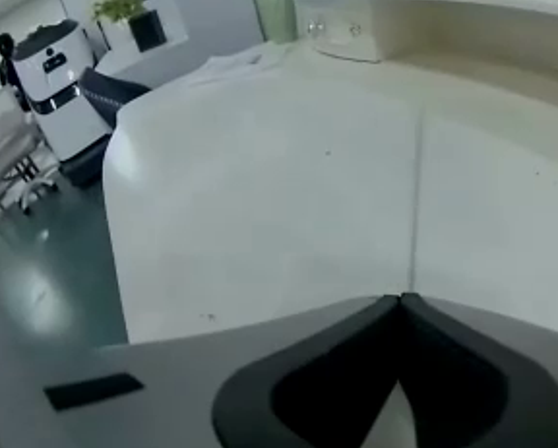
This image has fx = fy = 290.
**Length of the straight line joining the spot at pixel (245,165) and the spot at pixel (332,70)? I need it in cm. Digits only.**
18

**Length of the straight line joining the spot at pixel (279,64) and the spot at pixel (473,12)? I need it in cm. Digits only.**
26

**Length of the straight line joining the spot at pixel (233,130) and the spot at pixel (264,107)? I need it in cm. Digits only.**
4

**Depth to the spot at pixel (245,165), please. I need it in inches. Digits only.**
9

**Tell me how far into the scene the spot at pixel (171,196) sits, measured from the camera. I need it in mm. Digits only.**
237

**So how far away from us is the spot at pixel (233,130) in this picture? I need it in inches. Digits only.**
11

